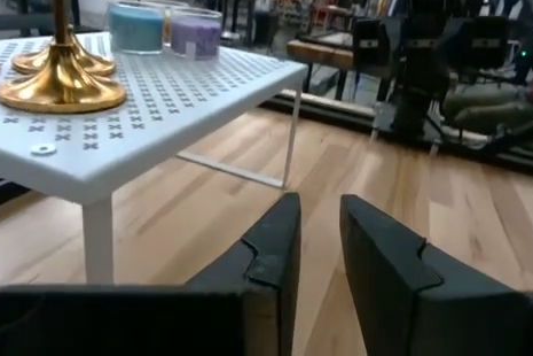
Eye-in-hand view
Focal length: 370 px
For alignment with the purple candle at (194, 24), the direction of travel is left.
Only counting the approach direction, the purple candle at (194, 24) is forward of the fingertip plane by 11 in.
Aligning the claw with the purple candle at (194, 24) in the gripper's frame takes 4 in to the left and 2 in up.
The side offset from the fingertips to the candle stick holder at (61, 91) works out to 5 in to the left.
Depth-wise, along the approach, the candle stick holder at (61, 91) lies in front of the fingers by 4 in.
